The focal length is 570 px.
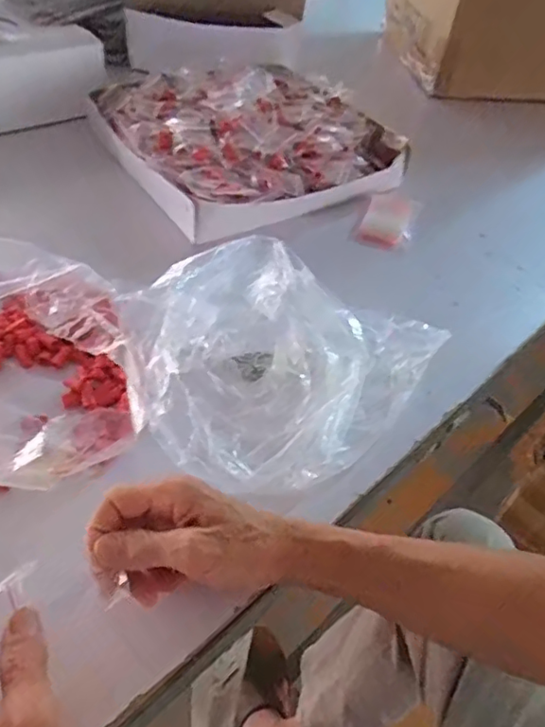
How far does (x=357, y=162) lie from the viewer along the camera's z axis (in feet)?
2.61

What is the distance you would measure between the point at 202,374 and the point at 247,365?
0.169 feet

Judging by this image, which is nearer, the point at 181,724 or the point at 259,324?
the point at 259,324

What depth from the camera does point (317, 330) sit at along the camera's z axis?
0.57 m

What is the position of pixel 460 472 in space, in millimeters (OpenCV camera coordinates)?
(492, 286, 1502)

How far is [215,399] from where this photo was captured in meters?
0.51

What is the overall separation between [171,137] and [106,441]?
0.46m

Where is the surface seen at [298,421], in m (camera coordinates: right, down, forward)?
(0.022, 0.049, 0.486)

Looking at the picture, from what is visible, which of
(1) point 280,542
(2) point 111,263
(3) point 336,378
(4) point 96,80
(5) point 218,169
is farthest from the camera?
(2) point 111,263

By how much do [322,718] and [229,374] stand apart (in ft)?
1.54

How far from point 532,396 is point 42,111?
4.404 ft

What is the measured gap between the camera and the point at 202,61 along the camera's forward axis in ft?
3.06

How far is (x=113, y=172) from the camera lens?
95.8 centimetres

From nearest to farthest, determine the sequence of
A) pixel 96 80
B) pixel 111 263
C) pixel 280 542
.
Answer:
pixel 280 542 < pixel 96 80 < pixel 111 263

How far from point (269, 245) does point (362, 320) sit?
13.0 cm

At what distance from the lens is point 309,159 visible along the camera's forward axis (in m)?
0.74

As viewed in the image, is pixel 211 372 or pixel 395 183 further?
pixel 395 183

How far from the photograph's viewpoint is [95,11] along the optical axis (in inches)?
38.75

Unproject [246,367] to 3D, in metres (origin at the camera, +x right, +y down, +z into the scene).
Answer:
(-0.025, 0.004, 0.551)

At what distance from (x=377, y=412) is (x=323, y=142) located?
41.8cm

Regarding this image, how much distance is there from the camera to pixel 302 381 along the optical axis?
0.51m

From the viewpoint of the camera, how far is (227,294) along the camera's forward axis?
0.58m

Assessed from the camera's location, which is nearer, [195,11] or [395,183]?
[395,183]
